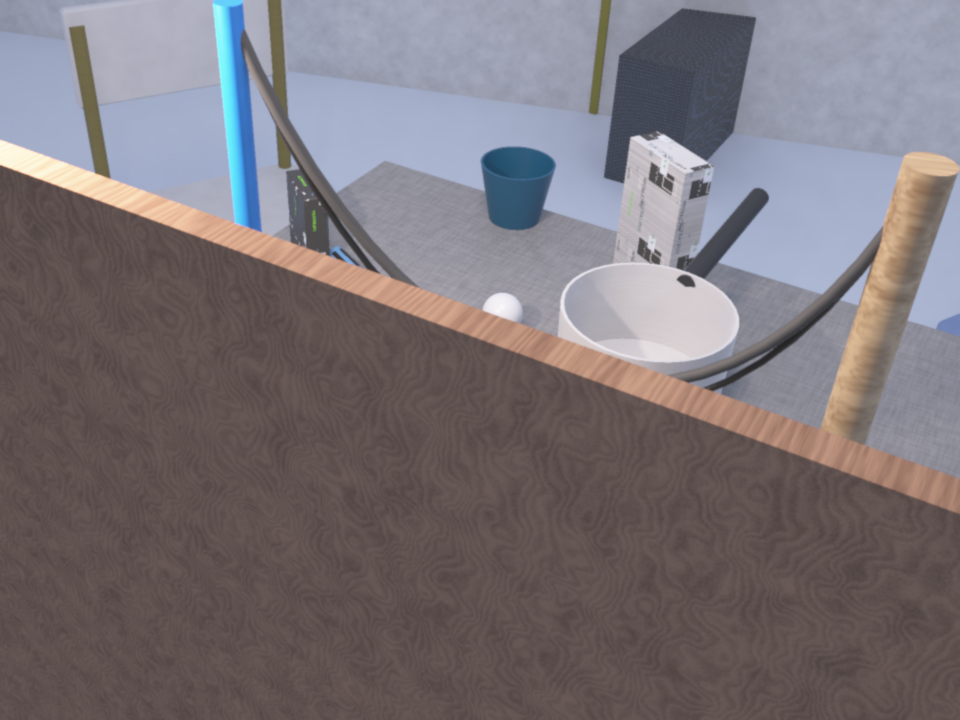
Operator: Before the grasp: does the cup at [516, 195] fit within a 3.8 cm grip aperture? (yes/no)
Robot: No
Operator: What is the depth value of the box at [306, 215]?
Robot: 118 cm
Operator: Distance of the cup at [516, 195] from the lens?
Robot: 129 cm
